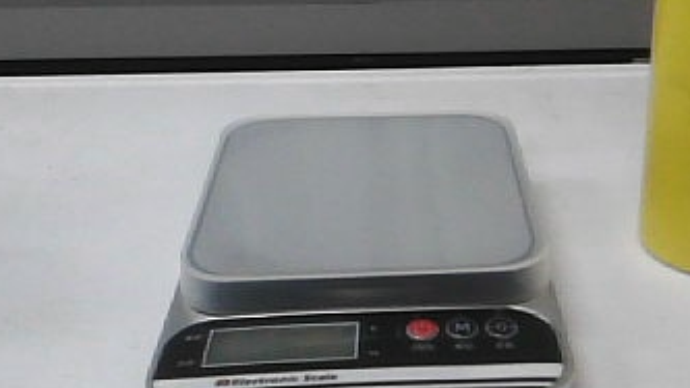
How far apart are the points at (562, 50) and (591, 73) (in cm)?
3.6
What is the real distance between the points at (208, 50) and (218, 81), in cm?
3.9
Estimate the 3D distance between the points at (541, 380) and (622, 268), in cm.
11.0
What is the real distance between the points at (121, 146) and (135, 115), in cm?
4.2
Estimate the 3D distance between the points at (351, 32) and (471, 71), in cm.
8.6
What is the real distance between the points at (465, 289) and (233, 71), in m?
0.33
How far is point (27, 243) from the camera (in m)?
0.47
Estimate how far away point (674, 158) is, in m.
0.42
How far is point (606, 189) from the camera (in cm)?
50.3
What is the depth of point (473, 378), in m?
0.34
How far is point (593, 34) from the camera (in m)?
0.67
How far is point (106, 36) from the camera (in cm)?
66.9
